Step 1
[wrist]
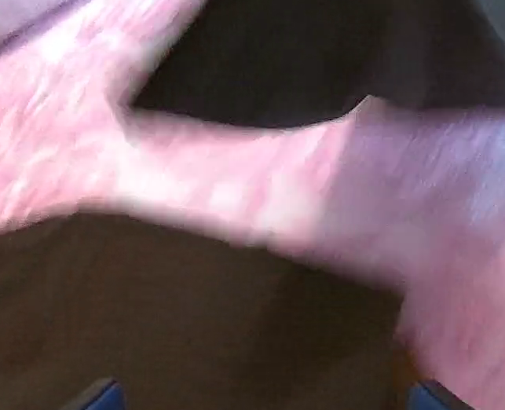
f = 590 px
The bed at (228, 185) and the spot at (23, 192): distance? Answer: Best guess: 0.170m.
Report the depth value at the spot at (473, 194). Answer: Around 0.304m.
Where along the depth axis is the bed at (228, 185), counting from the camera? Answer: Around 0.367m.
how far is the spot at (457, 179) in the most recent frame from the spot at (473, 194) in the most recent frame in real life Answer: It's about 0.013m.
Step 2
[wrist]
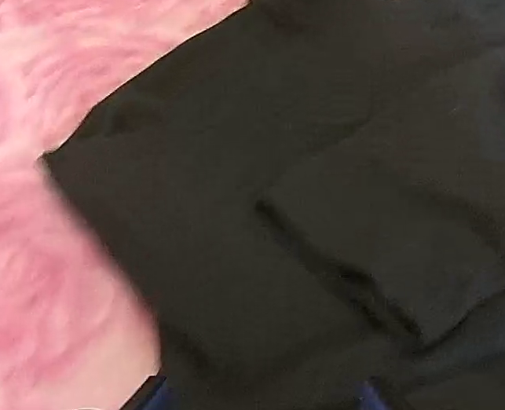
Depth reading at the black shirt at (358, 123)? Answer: Roughly 0.307m.
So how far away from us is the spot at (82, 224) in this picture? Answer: About 0.281m.
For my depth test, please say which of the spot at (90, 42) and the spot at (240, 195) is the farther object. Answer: That would be the spot at (90, 42).
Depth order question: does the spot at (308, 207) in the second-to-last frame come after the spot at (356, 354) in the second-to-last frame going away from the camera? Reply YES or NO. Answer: YES
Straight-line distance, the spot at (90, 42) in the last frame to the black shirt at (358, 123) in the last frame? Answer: ~0.183m
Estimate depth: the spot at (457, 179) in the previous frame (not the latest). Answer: That's 0.313m.
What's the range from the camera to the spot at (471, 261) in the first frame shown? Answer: 0.284m.
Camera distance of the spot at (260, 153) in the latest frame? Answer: Close to 0.298m.
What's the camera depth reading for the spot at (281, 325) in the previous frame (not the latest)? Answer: I'd say 0.284m.
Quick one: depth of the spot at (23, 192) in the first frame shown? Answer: 0.426m, roughly.
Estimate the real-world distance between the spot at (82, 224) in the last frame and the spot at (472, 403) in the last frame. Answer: Just about 0.197m.
